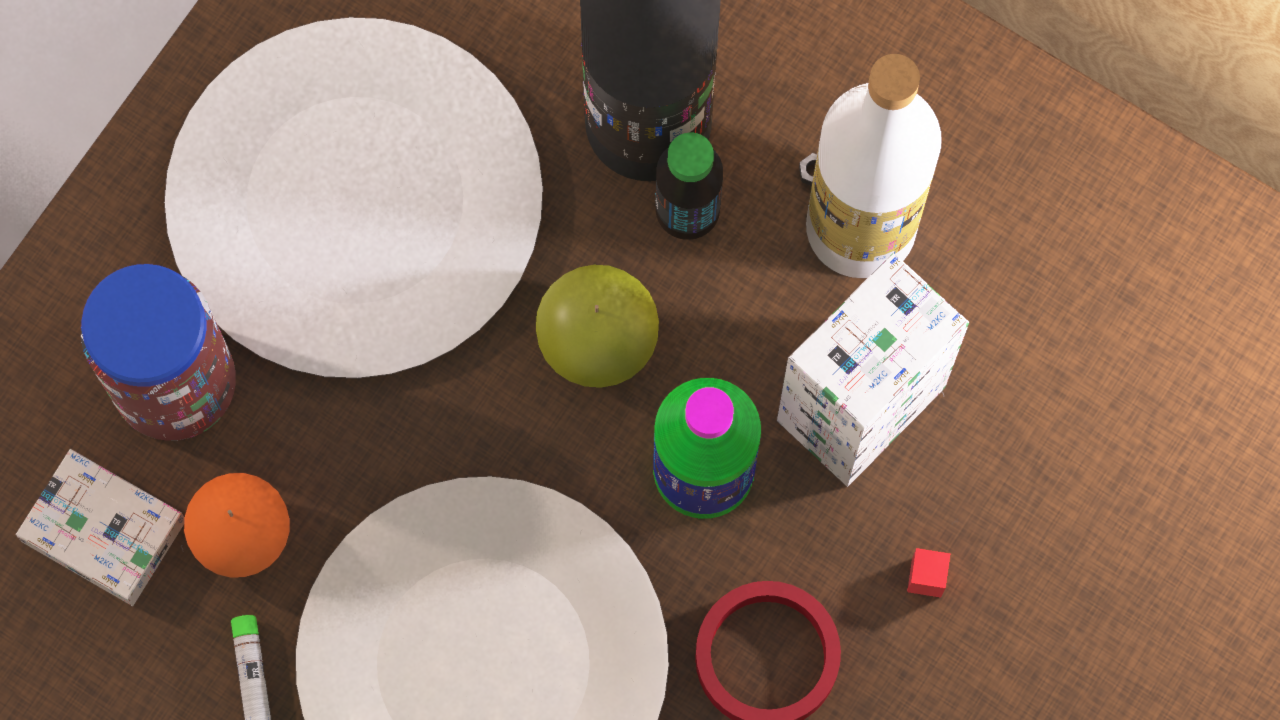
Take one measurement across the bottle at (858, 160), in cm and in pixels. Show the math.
Actual size: about 7.4 cm
Endpoints: (818, 149), (930, 181)
Size in the image = sqrt((930 - 818)^2 + (181 - 149)^2) = 116 px
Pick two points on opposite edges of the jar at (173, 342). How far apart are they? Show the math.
Actual size: about 8.2 cm
Endpoints: (103, 385), (214, 318)
Size in the image = sqrt((214 - 103)^2 + (385 - 318)^2) = 130 px
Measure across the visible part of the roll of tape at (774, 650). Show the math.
Actual size: about 9.5 cm
Endpoints: (696, 650), (840, 650)
Size in the image = 840 - 696 = 144 px
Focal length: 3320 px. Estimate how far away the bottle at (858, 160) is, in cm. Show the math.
Distance = focal length * actual size / size in the image = 3320 * 7.4 / 116 = 211.8 cm
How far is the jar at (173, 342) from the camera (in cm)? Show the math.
Distance = focal length * actual size / size in the image = 3320 * 8.2 / 130 = 209.4 cm
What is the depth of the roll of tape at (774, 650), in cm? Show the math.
Distance = focal length * actual size / size in the image = 3320 * 9.5 / 144 = 219.0 cm
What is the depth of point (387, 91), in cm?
230.1
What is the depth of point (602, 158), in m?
2.29
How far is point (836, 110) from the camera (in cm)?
209.4
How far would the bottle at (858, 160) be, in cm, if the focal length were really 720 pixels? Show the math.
Distance = focal length * actual size / size in the image = 720 * 7.4 / 116 = 45.9 cm
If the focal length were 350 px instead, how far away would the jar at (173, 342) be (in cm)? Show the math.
Distance = focal length * actual size / size in the image = 350 * 8.2 / 130 = 22.1 cm
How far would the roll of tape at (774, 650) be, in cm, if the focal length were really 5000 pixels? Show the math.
Distance = focal length * actual size / size in the image = 5000 * 9.5 / 144 = 329.9 cm
